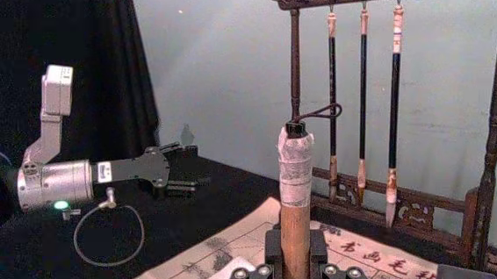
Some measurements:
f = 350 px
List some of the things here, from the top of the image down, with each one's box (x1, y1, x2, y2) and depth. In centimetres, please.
- black calligraphy brush: [385, 1, 404, 228], 36.6 cm
- black calligraphy brush: [357, 2, 369, 207], 39.4 cm
- black calligraphy brush: [328, 5, 337, 201], 41.9 cm

